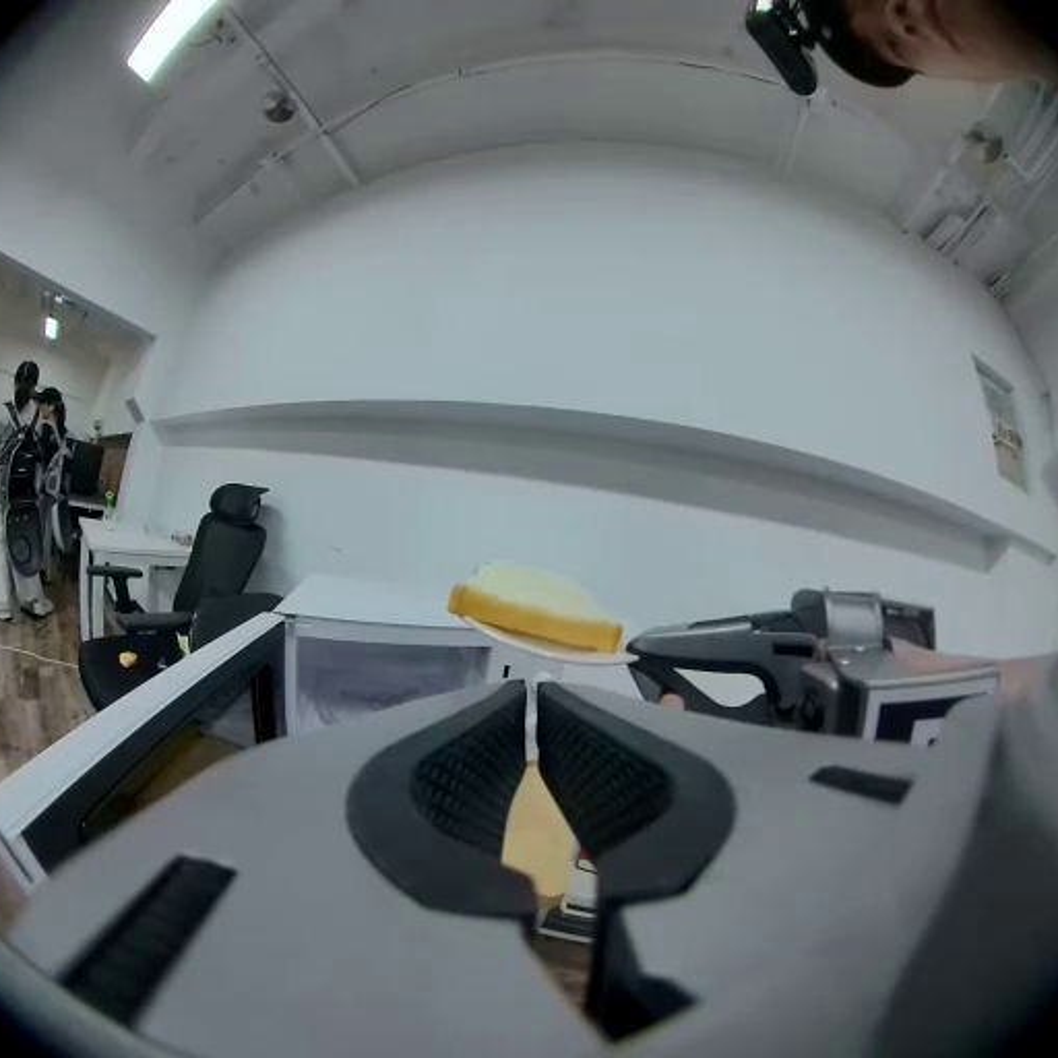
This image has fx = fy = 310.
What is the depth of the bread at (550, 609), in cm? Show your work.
Actual span ≈ 10.5 cm
Endpoints: (459, 582), (622, 631)
Span in the image = √((622 − 459)² + (631 − 582)²) = 170 px
Depth = focal length × actual span / span in the image = 310 × 10.5 / 170 = 19.1 cm
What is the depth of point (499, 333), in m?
0.832
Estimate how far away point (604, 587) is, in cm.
87.1
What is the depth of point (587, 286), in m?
0.791
